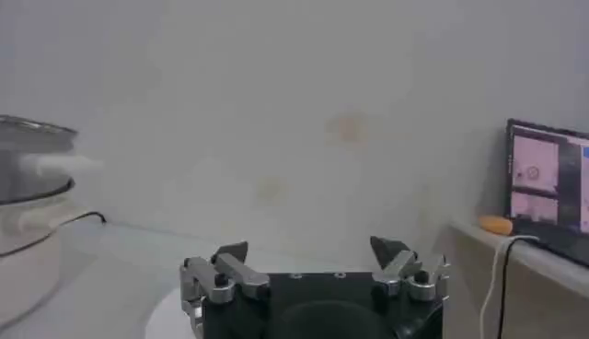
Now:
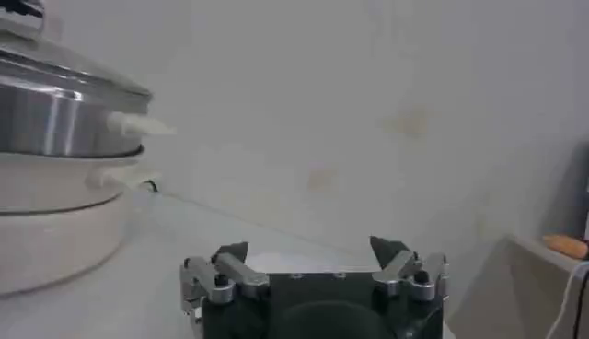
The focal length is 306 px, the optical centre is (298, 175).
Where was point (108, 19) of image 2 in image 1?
[31, 50]
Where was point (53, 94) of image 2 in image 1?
out of view
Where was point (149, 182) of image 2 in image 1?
[93, 214]
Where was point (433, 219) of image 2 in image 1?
[379, 215]
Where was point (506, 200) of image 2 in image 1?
[443, 189]
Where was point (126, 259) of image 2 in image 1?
[67, 298]
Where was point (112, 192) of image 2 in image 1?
[38, 233]
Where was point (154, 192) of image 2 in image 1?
[102, 222]
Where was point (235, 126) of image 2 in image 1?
[178, 147]
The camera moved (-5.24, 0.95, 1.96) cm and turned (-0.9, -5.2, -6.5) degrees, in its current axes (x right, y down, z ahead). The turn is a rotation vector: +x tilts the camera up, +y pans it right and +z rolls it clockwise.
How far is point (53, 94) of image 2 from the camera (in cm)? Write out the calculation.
Match in image 1: out of view, so can't triangulate
Estimated depth ≈ 26.4 cm
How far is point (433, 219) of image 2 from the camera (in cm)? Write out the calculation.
Match in image 1: (379, 215)
Lens distortion: small
With the camera's turn undone = (379, 215) rotated by (0.9, 5.2, 6.5) degrees = (404, 222)
Parallax in x = 404 - 433 = -29 px
Pixels from centre = 404 - 298 = 106 px
Depth = (focal length × move right - pixels from centre × move ahead) / parallax = (306 × (-5.24) - 106 × 1.96) / (-29) = (-1603.44 - 207.76) / (-29) = -1811.2 / (-29) = 62.5 cm
